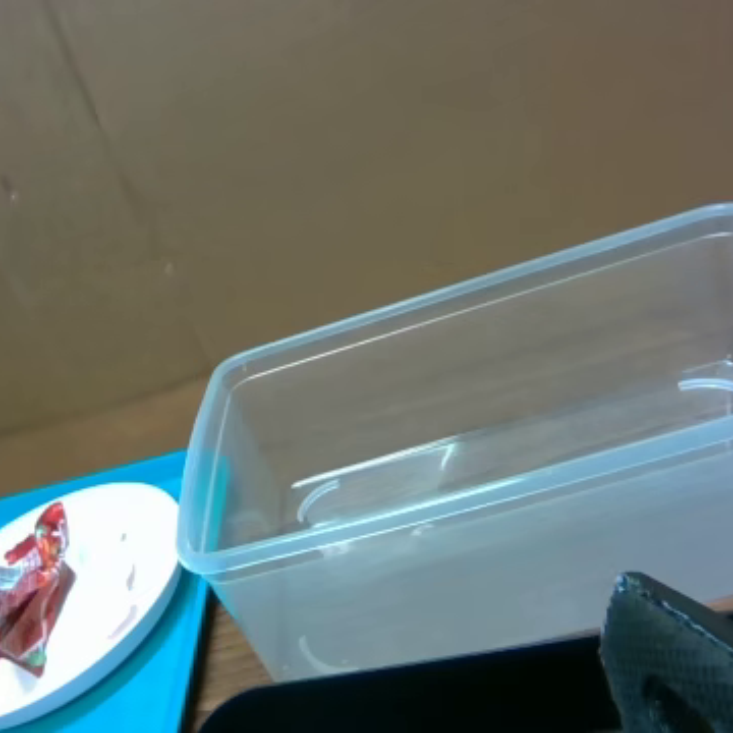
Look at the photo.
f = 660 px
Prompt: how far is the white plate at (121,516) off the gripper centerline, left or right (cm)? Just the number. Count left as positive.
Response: +11.4

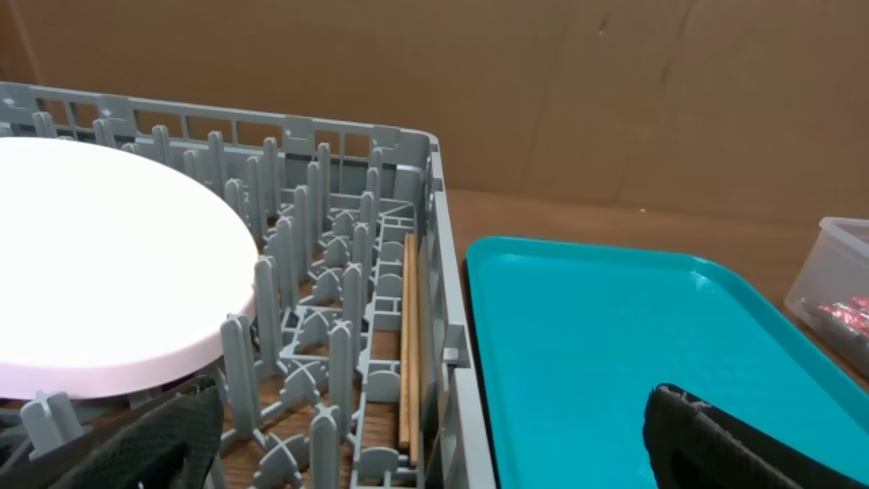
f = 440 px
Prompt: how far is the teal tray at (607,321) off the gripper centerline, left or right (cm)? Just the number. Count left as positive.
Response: -15.5

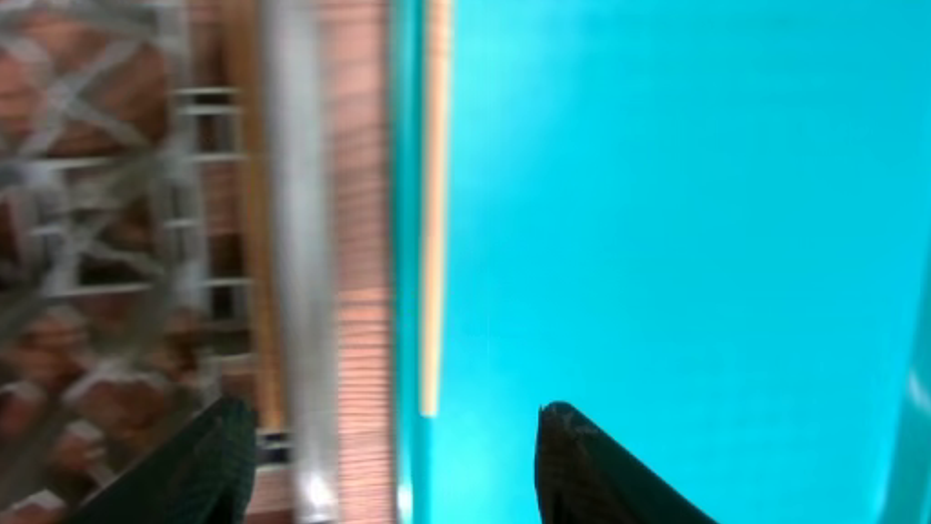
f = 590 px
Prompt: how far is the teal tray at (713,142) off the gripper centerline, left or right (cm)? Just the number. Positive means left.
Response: -15.1

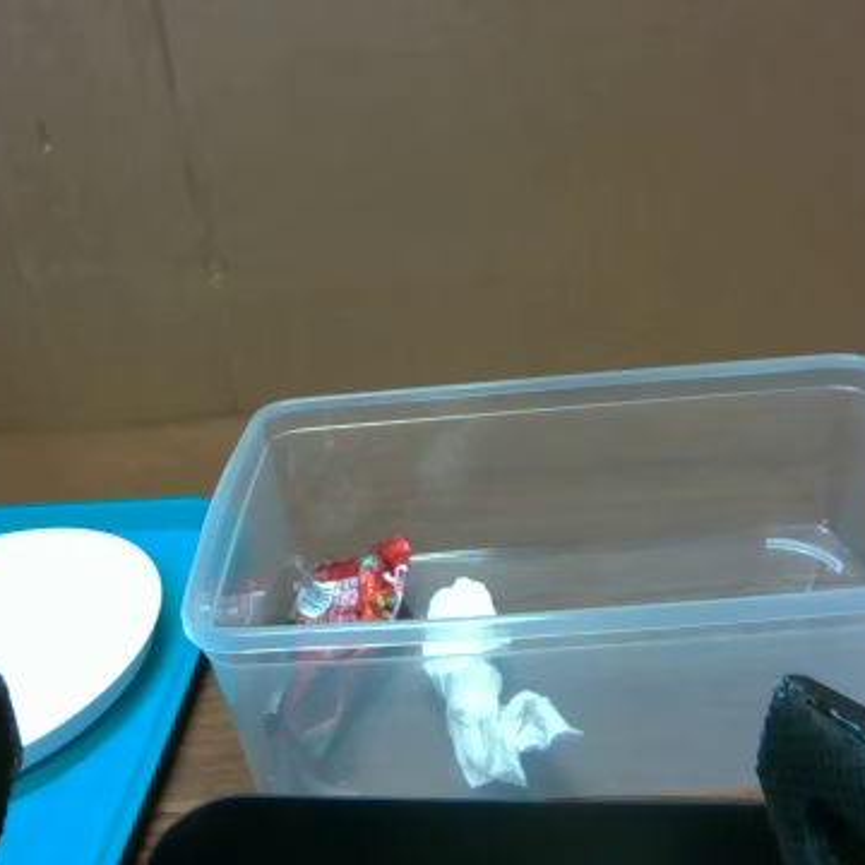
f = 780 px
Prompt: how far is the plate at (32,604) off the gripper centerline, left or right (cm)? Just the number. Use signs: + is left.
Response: +19.5

